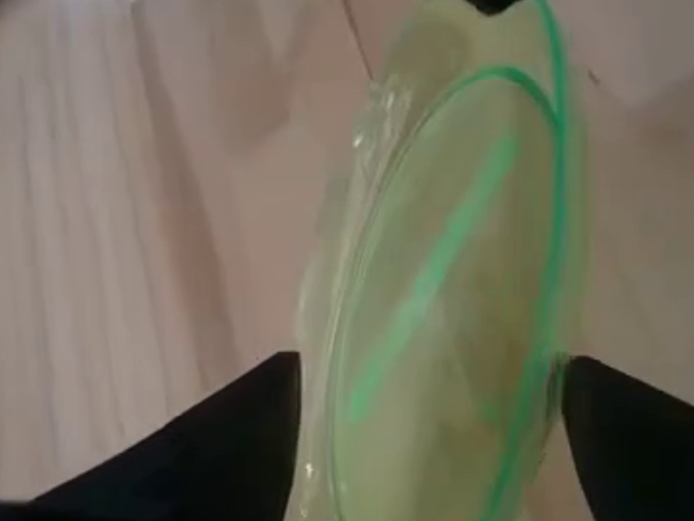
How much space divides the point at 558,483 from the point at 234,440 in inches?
6.98

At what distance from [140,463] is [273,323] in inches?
9.12

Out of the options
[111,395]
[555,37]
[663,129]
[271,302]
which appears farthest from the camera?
[111,395]

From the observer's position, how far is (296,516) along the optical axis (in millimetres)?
268

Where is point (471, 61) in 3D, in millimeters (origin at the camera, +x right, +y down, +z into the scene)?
(53, -85, 267)

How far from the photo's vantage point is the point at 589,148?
236 mm

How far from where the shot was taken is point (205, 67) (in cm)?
36.6

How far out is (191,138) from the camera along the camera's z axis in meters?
0.360

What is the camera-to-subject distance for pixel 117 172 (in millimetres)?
388

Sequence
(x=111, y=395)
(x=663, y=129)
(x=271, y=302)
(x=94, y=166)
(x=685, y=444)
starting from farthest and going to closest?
(x=94, y=166) → (x=111, y=395) → (x=271, y=302) → (x=663, y=129) → (x=685, y=444)

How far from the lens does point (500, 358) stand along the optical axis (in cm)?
23.4

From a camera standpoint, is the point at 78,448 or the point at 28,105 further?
the point at 28,105

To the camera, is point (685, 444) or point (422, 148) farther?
point (422, 148)

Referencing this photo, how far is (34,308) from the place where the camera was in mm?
404

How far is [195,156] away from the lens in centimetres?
35.4

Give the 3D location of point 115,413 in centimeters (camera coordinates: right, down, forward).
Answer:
(-12.3, 8.2, 34.1)

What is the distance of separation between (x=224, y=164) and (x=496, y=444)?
0.667 ft

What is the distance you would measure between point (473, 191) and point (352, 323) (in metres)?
0.076

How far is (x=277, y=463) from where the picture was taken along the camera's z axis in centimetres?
8.8

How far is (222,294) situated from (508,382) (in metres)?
0.154

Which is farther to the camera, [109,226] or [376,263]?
[109,226]

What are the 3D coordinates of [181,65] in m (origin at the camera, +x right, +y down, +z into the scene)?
(-0.096, -0.114, 0.378)

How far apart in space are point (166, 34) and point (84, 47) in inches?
3.16
